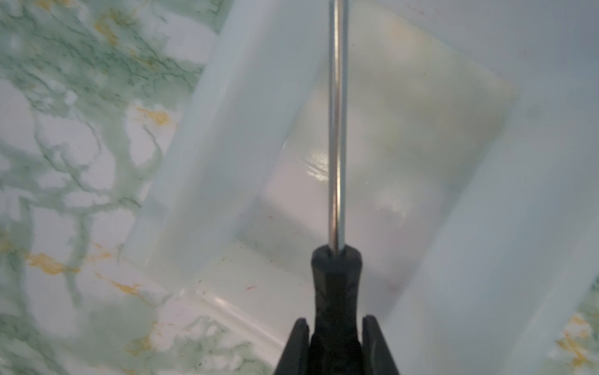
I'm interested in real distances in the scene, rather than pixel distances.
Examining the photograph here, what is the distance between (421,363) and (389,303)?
46mm

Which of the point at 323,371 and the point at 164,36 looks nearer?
the point at 323,371

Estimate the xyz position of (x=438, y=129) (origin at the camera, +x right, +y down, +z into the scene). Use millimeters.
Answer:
(76, -29, 141)

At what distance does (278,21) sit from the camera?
0.078 m

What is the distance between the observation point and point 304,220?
0.158 metres

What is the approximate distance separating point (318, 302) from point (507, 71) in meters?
0.134

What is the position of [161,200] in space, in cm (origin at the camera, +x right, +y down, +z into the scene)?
(-4.0, 0.4, 8.5)

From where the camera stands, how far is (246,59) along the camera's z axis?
0.076 metres

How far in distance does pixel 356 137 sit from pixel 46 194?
0.197m

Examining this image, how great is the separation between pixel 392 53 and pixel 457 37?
0.103 feet

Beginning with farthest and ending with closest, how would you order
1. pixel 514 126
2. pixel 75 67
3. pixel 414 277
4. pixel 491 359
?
pixel 75 67 > pixel 414 277 > pixel 514 126 > pixel 491 359

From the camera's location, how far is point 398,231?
0.150 metres

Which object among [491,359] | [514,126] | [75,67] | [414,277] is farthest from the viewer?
[75,67]

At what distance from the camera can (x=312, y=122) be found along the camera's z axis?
152mm

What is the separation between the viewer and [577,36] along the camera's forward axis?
8.2 cm

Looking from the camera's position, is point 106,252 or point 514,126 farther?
point 106,252

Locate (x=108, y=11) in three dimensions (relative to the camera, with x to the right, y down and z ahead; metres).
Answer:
(-0.111, -0.097, 0.166)

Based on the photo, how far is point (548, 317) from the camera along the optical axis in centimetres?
7.1

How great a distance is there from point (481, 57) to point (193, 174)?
139mm

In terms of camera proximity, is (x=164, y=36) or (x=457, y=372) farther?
(x=164, y=36)

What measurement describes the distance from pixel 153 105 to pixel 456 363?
0.190m

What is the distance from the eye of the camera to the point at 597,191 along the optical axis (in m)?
0.068

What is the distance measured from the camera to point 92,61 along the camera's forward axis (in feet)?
0.560
